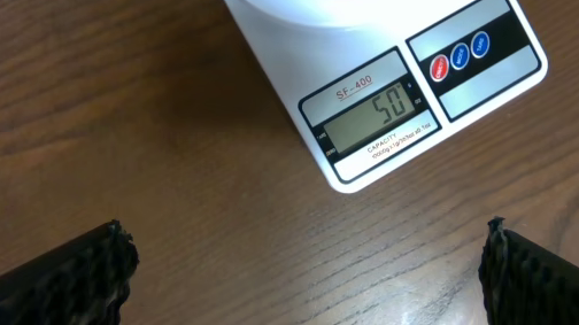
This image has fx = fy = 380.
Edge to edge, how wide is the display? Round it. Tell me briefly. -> It's about 0.02 meters across.
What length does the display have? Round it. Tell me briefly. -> My estimate is 0.05 meters.
